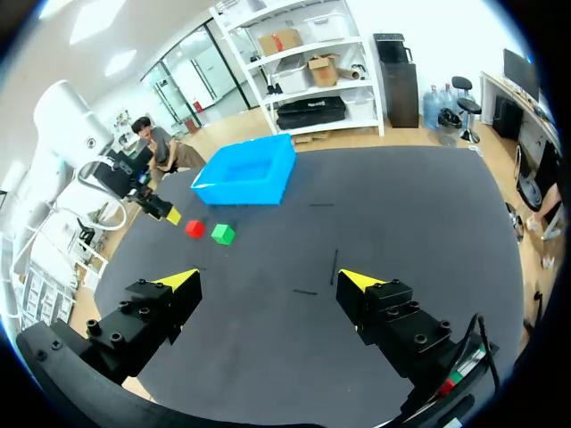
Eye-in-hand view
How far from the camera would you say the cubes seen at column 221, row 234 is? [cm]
35.3
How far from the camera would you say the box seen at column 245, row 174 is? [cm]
50.7
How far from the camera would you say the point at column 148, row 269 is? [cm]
41.1
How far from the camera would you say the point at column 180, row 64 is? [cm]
272.7
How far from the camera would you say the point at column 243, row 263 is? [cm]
32.7
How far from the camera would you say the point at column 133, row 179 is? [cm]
26.8
